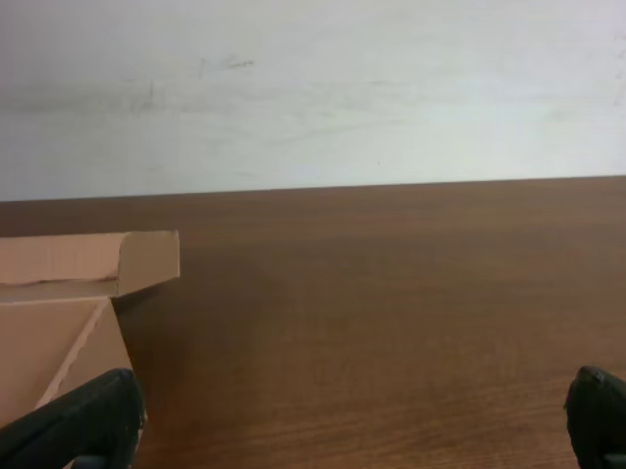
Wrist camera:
distance camera point column 138, row 294
I need it in m. No need to be exact. 0.43
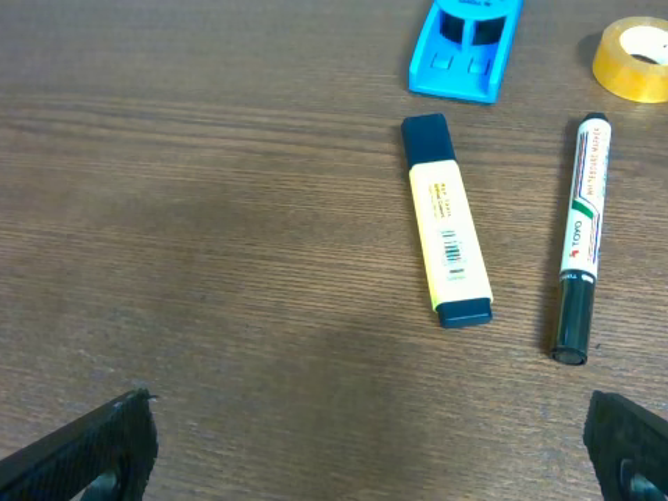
distance camera point column 46, row 284
I need it in m. No need to be exact. 0.24
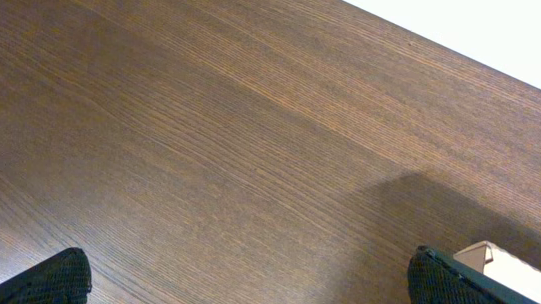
distance camera point column 414, row 113
I need it in m. No need to be exact. 0.38
